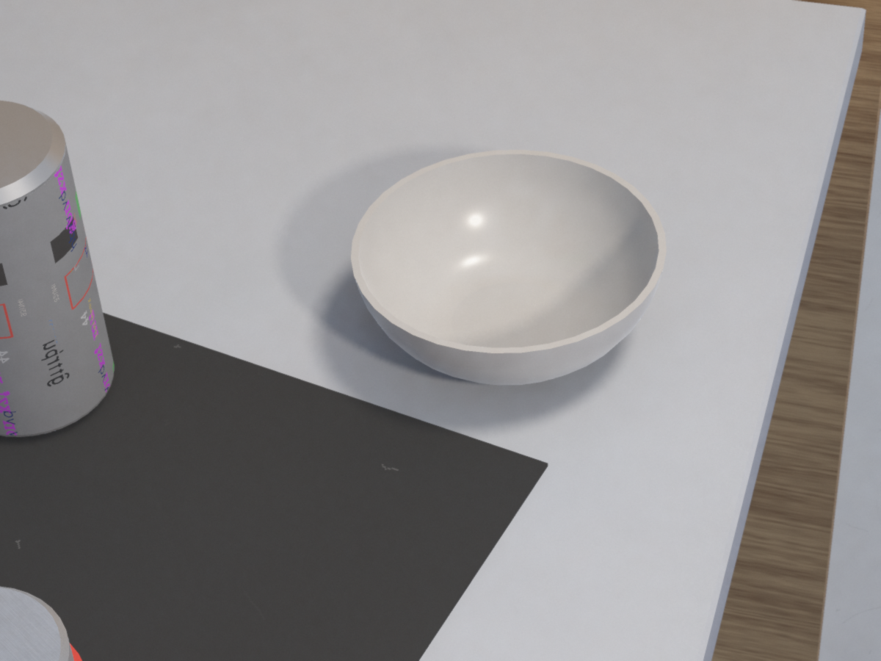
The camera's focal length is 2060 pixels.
Ranking point (36,635) and the bowl seen at (509,264) by depth, the farther comes out as the bowl seen at (509,264).
From the bowl seen at (509,264) to point (584,293) it is 37mm.
The z-distance from the camera to point (44,428) is 811mm.
